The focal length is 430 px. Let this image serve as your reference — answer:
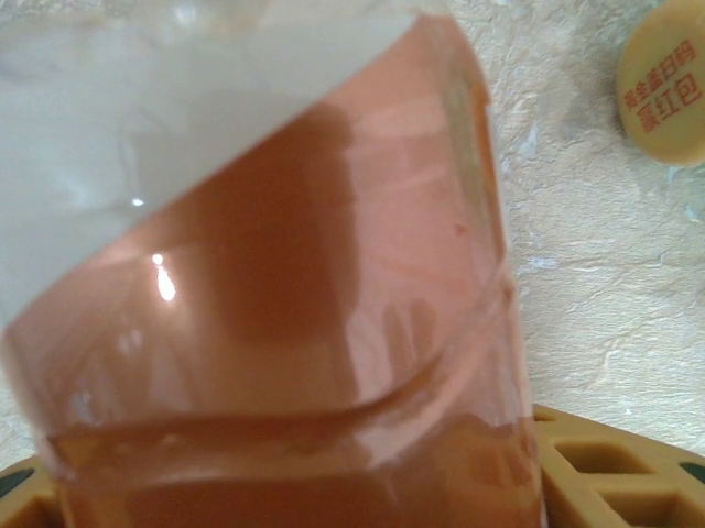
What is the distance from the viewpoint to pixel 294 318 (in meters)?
0.054

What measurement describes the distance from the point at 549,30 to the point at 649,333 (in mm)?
70

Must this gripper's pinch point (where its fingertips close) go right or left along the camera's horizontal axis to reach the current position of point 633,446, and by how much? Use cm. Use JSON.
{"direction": "right", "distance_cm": 4.3}

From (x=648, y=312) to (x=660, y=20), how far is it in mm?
59

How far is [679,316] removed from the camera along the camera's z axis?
0.313 ft

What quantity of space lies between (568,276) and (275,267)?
69 mm

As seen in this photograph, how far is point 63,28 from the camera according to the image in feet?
0.264

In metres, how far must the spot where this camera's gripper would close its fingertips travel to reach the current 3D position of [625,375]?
0.063

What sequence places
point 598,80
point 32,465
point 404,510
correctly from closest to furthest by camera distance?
1. point 404,510
2. point 32,465
3. point 598,80

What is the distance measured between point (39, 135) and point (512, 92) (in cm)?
9.2

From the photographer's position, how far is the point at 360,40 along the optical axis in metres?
0.083

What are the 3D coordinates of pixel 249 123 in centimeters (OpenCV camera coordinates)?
(-1.8, -2.5, 7.9)

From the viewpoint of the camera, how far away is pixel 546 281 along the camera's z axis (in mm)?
93

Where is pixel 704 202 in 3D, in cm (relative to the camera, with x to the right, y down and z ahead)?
(7.8, -1.3, 9.3)

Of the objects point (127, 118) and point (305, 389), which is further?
point (127, 118)

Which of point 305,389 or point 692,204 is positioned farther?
point 692,204

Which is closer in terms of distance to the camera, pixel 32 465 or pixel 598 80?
pixel 32 465

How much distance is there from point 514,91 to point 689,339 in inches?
2.69

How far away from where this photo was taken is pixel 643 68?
0.080 metres

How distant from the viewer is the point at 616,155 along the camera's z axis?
0.091 meters

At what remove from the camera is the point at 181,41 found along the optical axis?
8.0cm

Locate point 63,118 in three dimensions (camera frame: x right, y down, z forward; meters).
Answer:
(-0.052, -0.026, 0.078)

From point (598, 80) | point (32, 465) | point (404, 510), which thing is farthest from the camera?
point (598, 80)

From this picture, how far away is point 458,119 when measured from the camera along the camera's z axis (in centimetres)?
8.5

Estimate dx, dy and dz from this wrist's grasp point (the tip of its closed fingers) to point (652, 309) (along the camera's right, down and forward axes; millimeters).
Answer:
(67, -23, 1)

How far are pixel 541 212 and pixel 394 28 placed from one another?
4.9cm
